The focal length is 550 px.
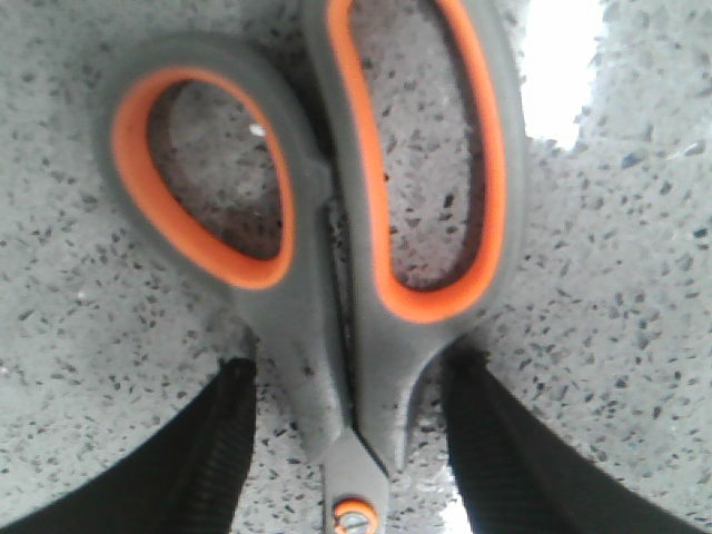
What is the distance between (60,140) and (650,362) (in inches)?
5.16

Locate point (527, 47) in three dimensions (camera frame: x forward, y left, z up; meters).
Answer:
(0.099, -0.031, 0.035)

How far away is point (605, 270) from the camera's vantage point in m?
0.111

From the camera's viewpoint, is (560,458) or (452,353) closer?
(560,458)

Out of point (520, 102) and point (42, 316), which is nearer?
point (520, 102)

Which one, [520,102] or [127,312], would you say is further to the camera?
[127,312]

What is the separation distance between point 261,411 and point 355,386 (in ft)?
0.093

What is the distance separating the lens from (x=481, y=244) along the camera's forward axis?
0.344 ft

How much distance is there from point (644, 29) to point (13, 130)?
0.122 metres

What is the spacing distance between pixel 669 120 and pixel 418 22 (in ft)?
0.160

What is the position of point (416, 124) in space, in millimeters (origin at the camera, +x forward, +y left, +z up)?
(106, -12, 23)

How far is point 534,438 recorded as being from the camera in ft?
0.277

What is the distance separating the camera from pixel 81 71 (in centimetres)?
10.8

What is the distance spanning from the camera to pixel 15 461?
0.143 meters

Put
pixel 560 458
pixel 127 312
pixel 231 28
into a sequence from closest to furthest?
pixel 560 458
pixel 231 28
pixel 127 312

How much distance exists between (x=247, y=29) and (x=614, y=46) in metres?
0.066

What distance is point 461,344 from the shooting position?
0.397ft

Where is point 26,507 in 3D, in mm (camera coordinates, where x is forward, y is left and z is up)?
(149, 89, -71)

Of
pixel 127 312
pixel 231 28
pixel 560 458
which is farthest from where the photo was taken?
pixel 127 312

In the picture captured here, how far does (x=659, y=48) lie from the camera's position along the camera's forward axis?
97 mm

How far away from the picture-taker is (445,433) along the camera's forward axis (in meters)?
0.127

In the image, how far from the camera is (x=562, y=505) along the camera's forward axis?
0.068m

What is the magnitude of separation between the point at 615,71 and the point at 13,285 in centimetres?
13.3
